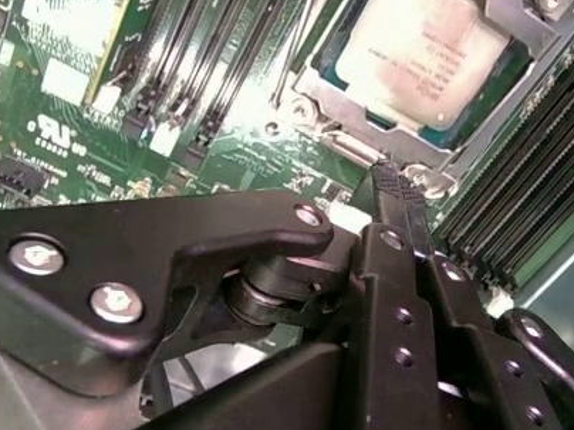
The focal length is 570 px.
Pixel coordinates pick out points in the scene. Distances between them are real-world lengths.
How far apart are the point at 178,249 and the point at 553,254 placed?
17.1 cm

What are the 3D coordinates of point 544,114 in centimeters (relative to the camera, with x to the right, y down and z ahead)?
(8.6, -3.4, 18.3)

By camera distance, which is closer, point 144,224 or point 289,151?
point 144,224

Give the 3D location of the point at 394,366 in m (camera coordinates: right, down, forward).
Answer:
(0.015, 0.021, 0.078)

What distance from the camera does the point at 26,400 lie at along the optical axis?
67 millimetres

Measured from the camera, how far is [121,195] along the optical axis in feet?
0.710

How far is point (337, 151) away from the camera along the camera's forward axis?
0.635ft

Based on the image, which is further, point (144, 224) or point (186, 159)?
point (186, 159)

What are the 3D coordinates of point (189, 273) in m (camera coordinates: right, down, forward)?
(-0.015, 0.009, 0.092)

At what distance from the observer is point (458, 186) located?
0.199 meters

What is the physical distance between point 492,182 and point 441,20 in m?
0.062

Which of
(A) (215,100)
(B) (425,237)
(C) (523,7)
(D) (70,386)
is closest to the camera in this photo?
(D) (70,386)

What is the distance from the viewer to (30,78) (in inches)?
7.72

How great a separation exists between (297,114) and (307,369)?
0.120m

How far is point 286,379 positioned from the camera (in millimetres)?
77

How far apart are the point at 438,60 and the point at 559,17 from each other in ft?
0.125

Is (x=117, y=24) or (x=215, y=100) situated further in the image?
(x=215, y=100)

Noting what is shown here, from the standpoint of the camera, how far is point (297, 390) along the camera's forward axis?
7.6cm

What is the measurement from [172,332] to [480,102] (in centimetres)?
13.3

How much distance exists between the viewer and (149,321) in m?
0.072

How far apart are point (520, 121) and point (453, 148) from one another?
24 mm

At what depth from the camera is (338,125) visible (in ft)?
0.622

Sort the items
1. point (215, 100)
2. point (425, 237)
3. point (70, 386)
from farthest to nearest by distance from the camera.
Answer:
point (215, 100) → point (425, 237) → point (70, 386)
